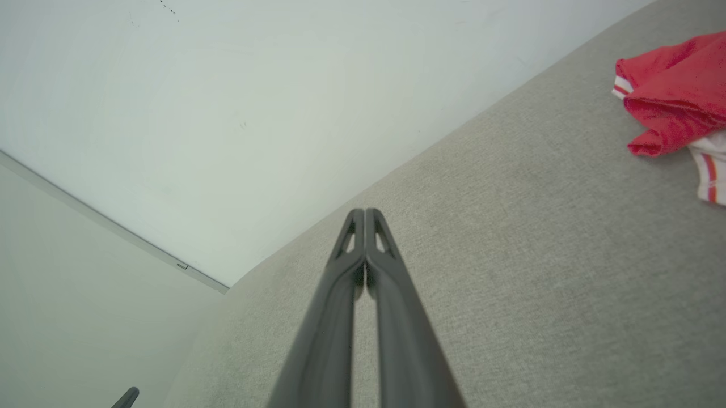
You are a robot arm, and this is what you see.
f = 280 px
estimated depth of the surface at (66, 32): 58.6 cm
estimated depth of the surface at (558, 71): 35.2 cm
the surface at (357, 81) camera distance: 59.0 cm
